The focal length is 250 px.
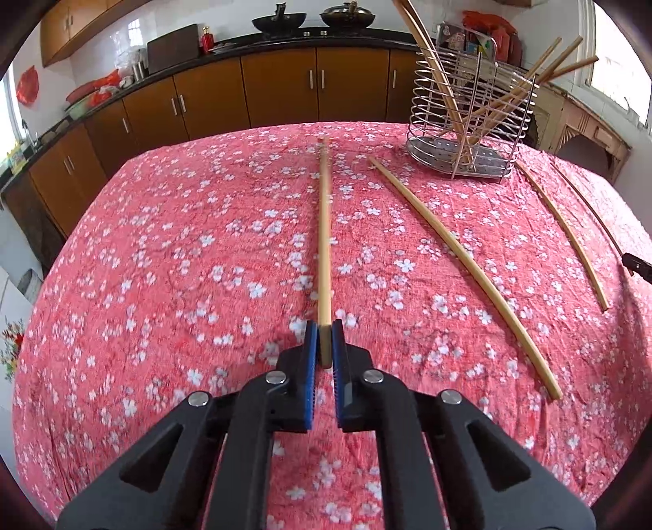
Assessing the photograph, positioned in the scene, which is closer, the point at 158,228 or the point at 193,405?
the point at 193,405

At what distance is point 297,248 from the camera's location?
0.167m

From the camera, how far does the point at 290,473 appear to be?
0.083 meters

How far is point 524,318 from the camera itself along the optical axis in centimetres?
12.7

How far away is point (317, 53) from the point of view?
899mm

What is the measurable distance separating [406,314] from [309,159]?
0.617ft

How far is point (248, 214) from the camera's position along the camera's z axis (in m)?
0.191

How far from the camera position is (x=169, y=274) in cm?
15.5

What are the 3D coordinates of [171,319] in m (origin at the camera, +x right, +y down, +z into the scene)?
(-0.095, 0.034, 0.132)

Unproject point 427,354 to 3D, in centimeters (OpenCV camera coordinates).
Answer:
(5.3, 4.7, 11.8)

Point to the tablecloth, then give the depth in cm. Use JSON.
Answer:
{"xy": [163, 265], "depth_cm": 16.0}

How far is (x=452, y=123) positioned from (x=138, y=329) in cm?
32.0

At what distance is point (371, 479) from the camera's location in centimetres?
8.0

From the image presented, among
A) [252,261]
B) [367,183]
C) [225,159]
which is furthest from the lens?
[225,159]

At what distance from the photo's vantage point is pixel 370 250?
0.165m

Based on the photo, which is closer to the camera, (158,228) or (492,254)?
(492,254)

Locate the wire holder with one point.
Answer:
(469,122)

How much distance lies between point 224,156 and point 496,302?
0.997 ft

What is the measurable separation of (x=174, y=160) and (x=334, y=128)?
22.0 centimetres
